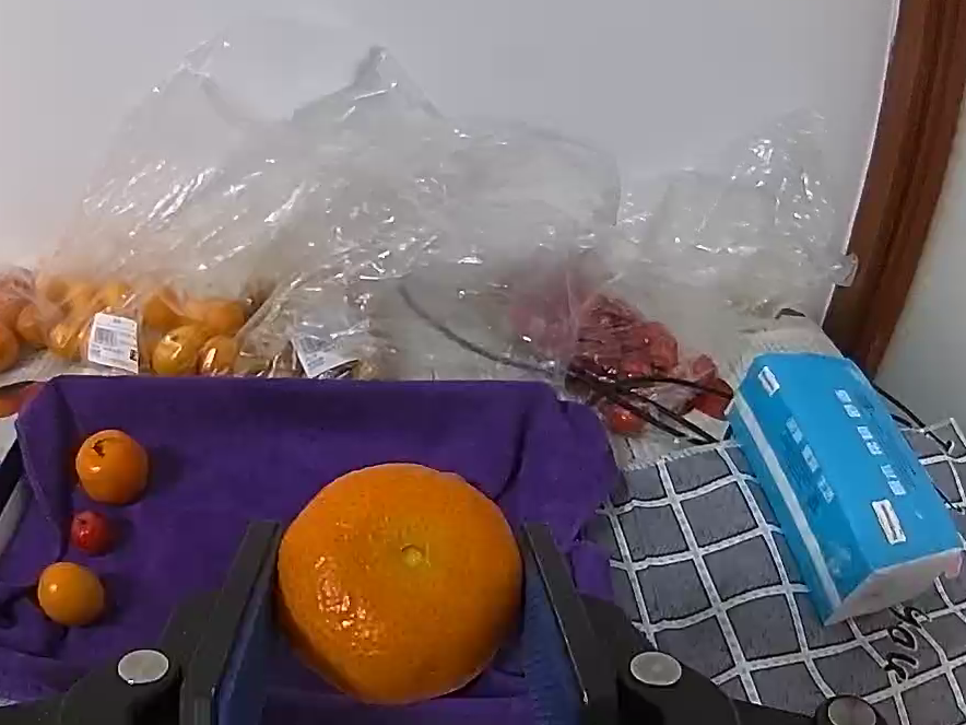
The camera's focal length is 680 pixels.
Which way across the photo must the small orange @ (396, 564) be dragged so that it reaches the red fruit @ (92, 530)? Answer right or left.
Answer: Left
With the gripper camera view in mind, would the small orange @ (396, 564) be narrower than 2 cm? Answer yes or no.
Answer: No
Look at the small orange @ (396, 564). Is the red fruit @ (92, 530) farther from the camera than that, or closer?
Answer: Farther
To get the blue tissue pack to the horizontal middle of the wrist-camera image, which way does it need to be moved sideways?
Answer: Left
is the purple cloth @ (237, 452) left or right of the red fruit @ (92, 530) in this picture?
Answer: Right
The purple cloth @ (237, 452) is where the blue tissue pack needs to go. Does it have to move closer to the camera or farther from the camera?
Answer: Farther
